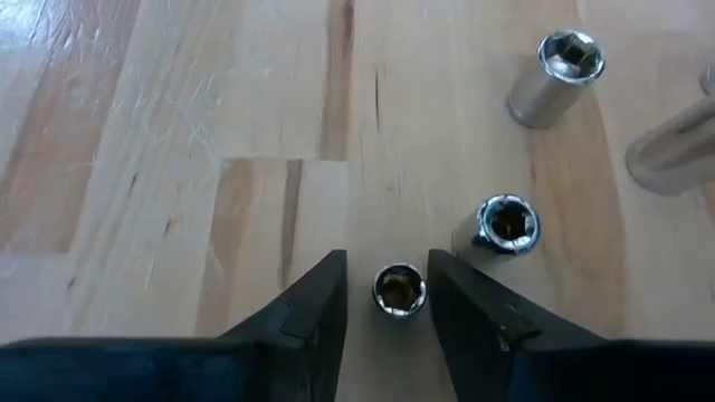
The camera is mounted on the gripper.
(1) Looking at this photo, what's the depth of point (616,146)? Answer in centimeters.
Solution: 12.5 centimeters
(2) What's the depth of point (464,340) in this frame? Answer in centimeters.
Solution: 8.0 centimeters
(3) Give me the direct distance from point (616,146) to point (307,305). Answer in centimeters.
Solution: 12.1 centimeters
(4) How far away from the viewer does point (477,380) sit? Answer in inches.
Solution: 2.9 inches
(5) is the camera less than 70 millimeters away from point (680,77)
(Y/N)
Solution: N
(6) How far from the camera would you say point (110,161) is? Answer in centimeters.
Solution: 12.3 centimeters
